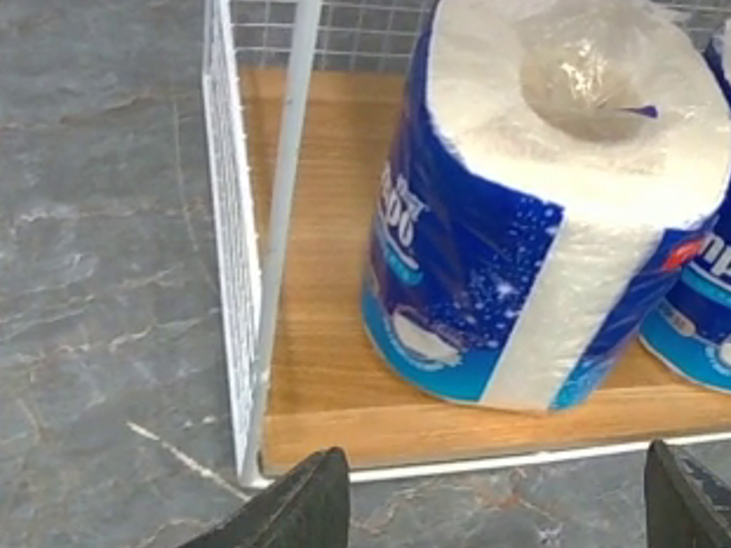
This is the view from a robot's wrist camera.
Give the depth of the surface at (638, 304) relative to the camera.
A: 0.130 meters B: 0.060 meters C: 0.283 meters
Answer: C
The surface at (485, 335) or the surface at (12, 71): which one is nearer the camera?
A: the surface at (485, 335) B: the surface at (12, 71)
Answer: A
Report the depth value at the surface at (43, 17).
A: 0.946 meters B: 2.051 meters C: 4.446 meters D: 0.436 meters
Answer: D
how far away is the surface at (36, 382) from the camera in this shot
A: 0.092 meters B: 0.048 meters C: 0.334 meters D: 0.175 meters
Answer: C
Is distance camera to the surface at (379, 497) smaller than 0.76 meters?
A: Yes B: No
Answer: A
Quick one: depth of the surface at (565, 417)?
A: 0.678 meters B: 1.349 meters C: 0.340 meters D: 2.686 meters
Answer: C
